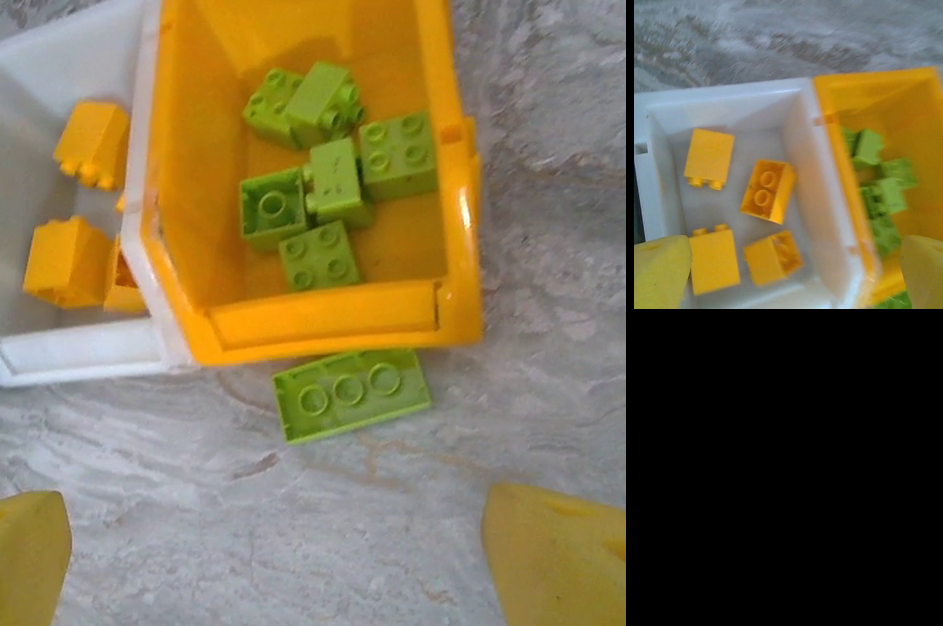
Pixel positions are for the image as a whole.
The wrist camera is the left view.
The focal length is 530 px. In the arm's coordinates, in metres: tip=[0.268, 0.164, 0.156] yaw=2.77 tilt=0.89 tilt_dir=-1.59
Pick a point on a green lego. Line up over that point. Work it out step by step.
Green lego: pixel (353, 391)
Where the gripper would land: (413, 513)
Offset right in the image ≈ -0.017 m
Offset up in the image ≈ 0.050 m
Image right, in the arm's axes = (cos(yaw), sin(yaw)) = (cos(2.77), sin(2.77)) = (-0.932, 0.363)
Image up, in the arm's axes = (-sin(yaw), cos(yaw)) = (-0.363, -0.932)
Move = offset right × image right + offset up × image up = -0.017 × (-0.932, 0.363) + 0.050 × (-0.363, -0.932) = (-0.002, -0.053) m
New position = tip + move = (0.268, 0.164) + (-0.002, -0.053) = (0.266, 0.111) m
Length of the move = √((-0.002)² + (-0.053)²) = 0.053 m
Lined up before the move (within 0.02 m)? 0.053 ≥ 0.02, so no
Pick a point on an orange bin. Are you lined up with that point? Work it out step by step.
Orange bin: pixel (323, 320)
Where the gripper would land: (413, 513)
Offset right in the image ≈ -0.020 m
Offset up in the image ≈ 0.073 m
Image right, in the arm's axes = (cos(yaw), sin(yaw)) = (cos(2.77), sin(2.77)) = (-0.932, 0.363)
Image up, in the arm's axes = (-sin(yaw), cos(yaw)) = (-0.363, -0.932)
Move = offset right × image right + offset up × image up = -0.020 × (-0.932, 0.363) + 0.073 × (-0.363, -0.932) = (-0.008, -0.075) m
New position = tip + move = (0.268, 0.164) + (-0.008, -0.075) = (0.260, 0.089) m
Length of the move = √((-0.008)² + (-0.075)²) = 0.075 m
Lined up (within 0.02 m)? 0.075 ≥ 0.02, so no
